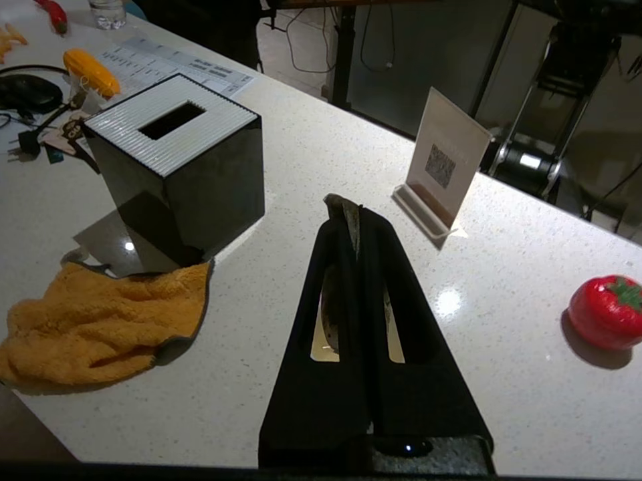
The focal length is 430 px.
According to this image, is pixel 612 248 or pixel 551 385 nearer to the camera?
pixel 551 385

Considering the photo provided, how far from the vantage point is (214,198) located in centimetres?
47.8

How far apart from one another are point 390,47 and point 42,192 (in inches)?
54.29

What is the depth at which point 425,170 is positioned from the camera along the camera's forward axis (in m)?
0.576

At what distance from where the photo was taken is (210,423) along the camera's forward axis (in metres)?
0.413

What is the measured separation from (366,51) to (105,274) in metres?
1.465

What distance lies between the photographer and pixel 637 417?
1.377 feet

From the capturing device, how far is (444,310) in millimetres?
496

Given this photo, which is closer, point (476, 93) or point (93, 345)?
point (93, 345)

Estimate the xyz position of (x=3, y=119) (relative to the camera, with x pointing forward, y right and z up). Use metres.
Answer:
(0.695, -0.519, 0.197)

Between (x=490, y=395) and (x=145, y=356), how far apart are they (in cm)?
35.4

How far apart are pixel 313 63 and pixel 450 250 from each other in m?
1.899

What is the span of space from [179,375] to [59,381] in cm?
11.2

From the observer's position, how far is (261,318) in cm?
48.8

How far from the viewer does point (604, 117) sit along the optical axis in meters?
1.383

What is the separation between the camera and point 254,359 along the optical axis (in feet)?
1.499

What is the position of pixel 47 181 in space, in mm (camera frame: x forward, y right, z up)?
(618, -396, 85)

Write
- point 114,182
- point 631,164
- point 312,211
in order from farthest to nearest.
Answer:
point 631,164 > point 312,211 > point 114,182

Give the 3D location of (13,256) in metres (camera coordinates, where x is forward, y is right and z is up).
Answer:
(0.531, -0.383, -0.020)

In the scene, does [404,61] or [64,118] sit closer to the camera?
[64,118]

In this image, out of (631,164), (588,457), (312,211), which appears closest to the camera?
(588,457)

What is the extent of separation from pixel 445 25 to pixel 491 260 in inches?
45.93

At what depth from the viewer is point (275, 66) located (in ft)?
7.236
